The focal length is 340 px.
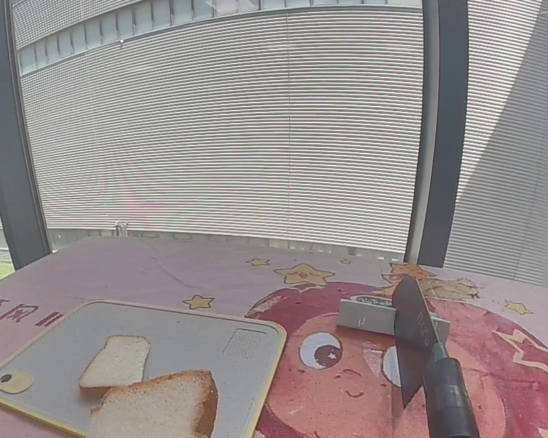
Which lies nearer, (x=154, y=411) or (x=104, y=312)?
(x=154, y=411)

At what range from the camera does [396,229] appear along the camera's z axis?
0.94 m

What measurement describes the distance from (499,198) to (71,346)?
0.95 meters

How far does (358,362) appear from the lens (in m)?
0.31

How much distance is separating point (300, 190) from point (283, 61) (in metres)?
0.34

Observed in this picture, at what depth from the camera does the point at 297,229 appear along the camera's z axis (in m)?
1.01

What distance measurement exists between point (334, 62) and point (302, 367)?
0.81 m

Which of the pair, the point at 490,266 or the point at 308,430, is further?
the point at 490,266

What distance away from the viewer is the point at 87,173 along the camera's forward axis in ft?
3.82

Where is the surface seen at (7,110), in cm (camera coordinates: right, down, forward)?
(-98.9, -50.2, 113.1)

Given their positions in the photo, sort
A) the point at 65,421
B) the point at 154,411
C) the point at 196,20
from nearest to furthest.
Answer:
the point at 154,411 → the point at 65,421 → the point at 196,20

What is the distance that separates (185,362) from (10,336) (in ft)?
0.75

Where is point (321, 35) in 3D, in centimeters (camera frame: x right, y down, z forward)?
(13.0, -46.5, 88.4)

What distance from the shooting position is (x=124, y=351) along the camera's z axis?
0.27m

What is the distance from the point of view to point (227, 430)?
206mm

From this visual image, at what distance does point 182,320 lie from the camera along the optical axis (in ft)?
1.18

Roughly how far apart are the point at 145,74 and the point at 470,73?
33.95 inches

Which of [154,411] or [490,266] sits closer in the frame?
[154,411]

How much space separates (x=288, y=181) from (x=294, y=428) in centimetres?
81.0

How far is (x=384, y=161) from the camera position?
91.4cm

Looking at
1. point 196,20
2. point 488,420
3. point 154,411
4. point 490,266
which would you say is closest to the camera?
point 154,411

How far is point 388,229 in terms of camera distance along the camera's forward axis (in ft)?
3.10

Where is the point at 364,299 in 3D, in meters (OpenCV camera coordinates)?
(0.120, 0.100, 0.447)
